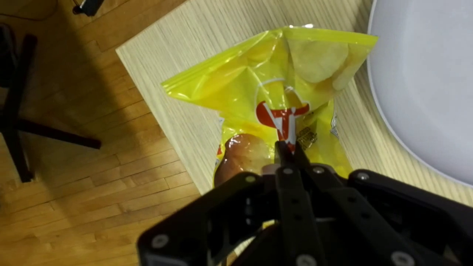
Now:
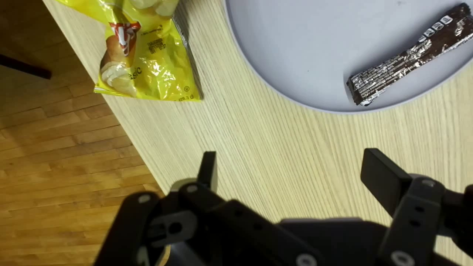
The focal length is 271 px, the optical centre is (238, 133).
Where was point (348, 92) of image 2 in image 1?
out of view
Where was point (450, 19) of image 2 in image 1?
out of view
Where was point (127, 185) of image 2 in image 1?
hidden
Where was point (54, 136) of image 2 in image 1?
[100, 205]
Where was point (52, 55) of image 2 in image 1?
[102, 126]
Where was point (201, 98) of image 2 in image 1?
hidden
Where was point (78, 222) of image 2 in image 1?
out of view
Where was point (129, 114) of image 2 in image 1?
hidden
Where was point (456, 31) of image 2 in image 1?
out of view
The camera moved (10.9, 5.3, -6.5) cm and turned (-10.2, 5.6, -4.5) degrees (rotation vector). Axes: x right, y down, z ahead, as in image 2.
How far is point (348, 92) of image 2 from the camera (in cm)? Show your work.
In image 1: out of view, so can't triangulate
Depth by eye ≈ 30.4 cm
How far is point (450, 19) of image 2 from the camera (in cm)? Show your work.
In image 1: out of view, so can't triangulate
Depth by eye ≈ 25.3 cm
